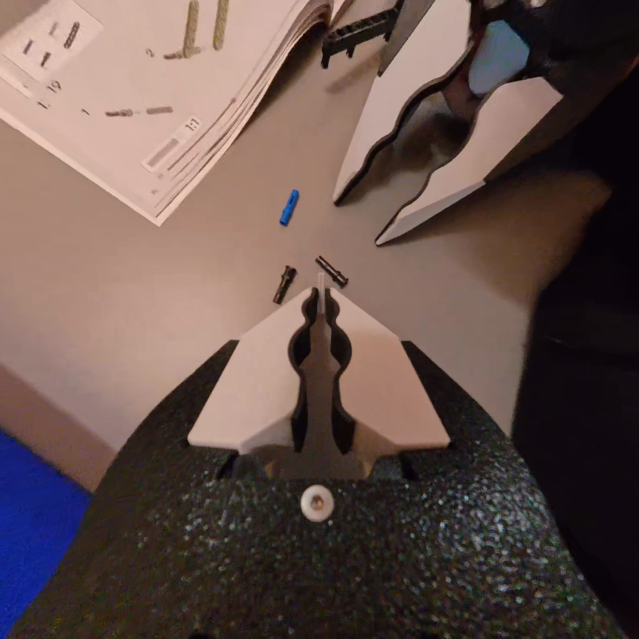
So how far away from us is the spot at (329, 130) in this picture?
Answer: Somewhere near 18.5 centimeters.
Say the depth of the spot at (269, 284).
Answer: Somewhere near 16.7 centimeters.
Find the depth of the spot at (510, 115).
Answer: Roughly 12.6 centimeters.
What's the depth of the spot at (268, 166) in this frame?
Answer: The camera is 17.5 centimeters from the spot at (268, 166).
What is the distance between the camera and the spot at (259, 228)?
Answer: Around 17.0 centimeters.
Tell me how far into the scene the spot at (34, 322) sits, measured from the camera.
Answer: 14.4 centimeters, roughly.
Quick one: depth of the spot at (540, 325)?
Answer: Roughly 19.0 centimeters.
